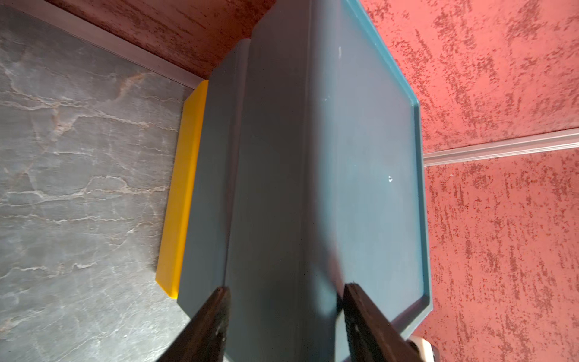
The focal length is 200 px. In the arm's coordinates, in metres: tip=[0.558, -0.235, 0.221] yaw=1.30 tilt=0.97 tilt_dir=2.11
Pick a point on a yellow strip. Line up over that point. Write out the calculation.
Yellow strip: at (167, 278)
Going straight down, the gripper lands at: (287, 294)
Error right in the image ≈ -0.004 m
Error up in the image ≈ -0.022 m (as if seen from straight overhead; perspective puts the point's pixel above the landing spot)
Image right, in the arm's axes = (cos(yaw), sin(yaw)) = (cos(1.30), sin(1.30)) = (0.267, 0.964)
Image up, in the arm's axes = (-sin(yaw), cos(yaw)) = (-0.964, 0.267)
Move = error right × image right + error up × image up = -0.004 × (0.267, 0.964) + (-0.022) × (-0.964, 0.267) = (0.020, -0.010) m
Target = tip + move = (0.558, -0.235) + (0.020, -0.010) = (0.578, -0.245) m
Length of the move = √(0.020² + (-0.010)²) = 0.022 m
Lined up before the move (within 0.02 m)? 0.022 ≥ 0.02, so no
